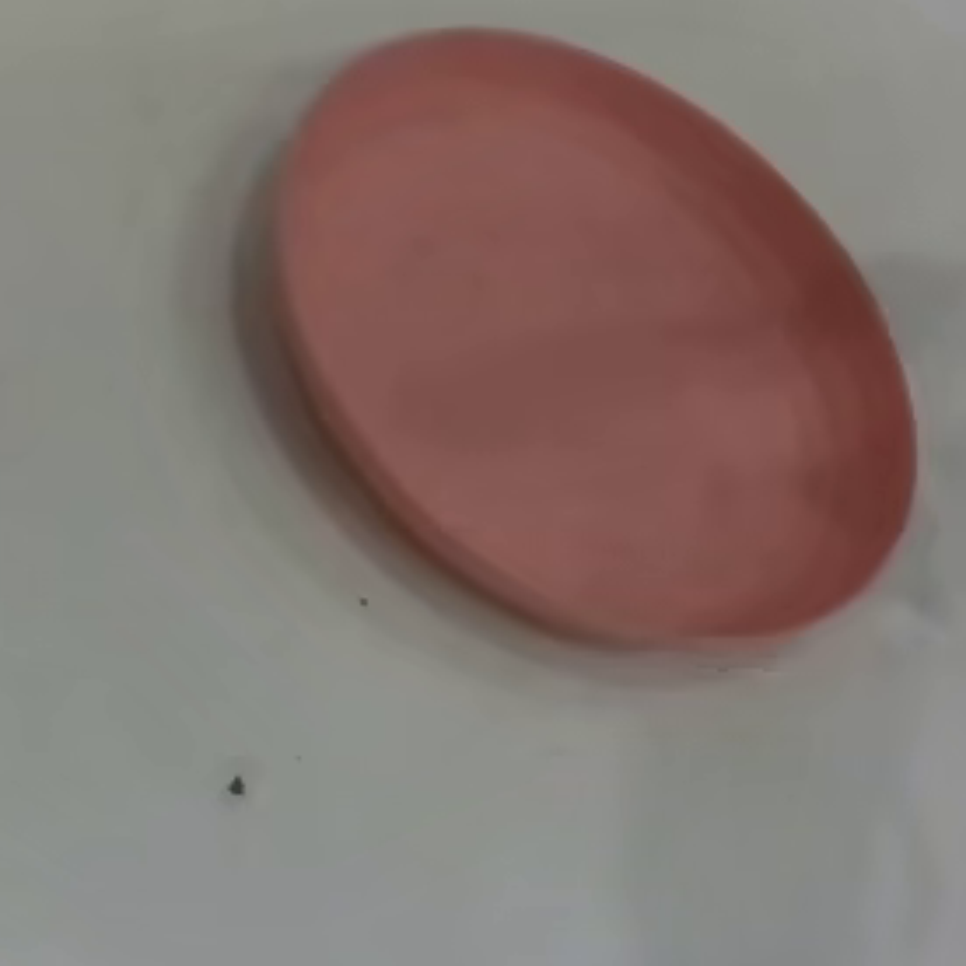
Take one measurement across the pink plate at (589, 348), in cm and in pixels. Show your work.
True size ~ 19.8 cm
Edge pixels: (328, 88), (842, 603)
Apparent size = sqrt((842 - 328)**2 + (603 - 88)**2) = 728 px
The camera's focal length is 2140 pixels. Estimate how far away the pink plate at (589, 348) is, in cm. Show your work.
Distance from the camera = focal length * true size / apparent size = 2140 * 19.8 / 728 = 58.2 cm
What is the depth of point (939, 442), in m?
0.66
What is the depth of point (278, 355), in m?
0.56
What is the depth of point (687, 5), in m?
0.71
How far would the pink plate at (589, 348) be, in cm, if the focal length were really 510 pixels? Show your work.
Distance from the camera = focal length * true size / apparent size = 510 * 19.8 / 728 = 13.9 cm
